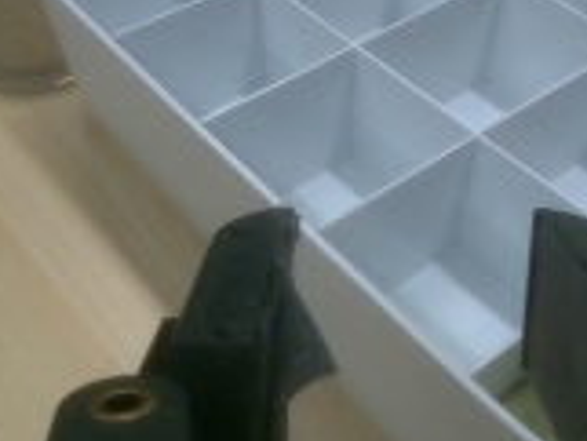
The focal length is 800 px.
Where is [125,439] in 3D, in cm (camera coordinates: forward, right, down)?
(6.4, -1.3, 1.7)

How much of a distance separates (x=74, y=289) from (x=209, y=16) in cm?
11.9

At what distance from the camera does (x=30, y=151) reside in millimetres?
338

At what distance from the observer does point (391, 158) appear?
0.30 m

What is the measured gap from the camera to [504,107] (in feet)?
1.11

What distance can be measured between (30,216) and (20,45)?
0.366 feet

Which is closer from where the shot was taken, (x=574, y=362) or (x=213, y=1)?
(x=574, y=362)

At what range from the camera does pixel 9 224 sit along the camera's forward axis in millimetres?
311

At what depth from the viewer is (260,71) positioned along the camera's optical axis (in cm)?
34.6

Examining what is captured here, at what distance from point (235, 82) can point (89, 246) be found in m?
0.10

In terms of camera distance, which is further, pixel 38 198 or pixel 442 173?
pixel 38 198

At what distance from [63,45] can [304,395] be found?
164 millimetres

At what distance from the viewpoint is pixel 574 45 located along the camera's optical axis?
0.30m

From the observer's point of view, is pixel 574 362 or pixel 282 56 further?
pixel 282 56

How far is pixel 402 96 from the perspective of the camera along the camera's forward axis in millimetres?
277

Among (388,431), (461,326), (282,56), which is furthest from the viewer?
(282,56)

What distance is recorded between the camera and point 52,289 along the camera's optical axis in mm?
290

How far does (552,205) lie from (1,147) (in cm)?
22.7

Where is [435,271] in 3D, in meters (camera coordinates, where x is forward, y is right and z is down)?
(0.283, 0.052, 0.018)

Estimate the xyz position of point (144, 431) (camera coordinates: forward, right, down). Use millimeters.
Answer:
(65, -12, 17)

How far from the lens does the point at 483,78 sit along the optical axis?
0.35 meters

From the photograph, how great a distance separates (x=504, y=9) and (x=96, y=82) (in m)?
0.17

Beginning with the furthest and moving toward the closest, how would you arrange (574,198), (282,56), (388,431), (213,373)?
1. (282,56)
2. (574,198)
3. (388,431)
4. (213,373)
